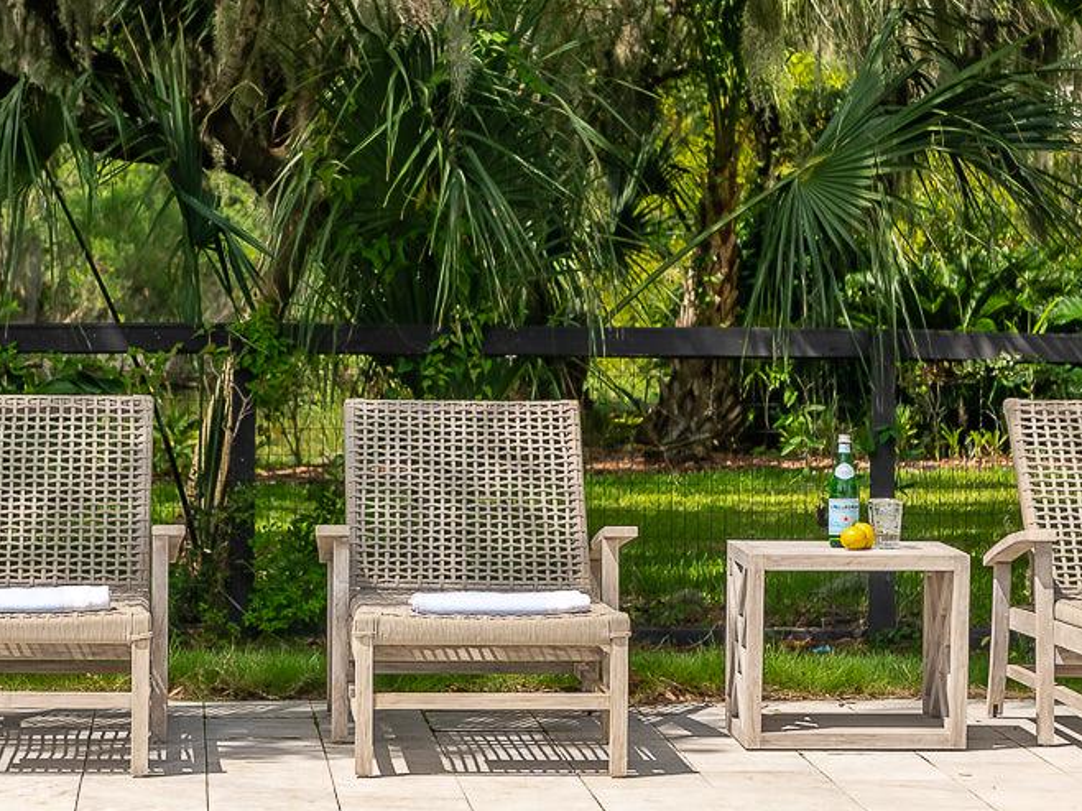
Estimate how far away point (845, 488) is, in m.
6.656
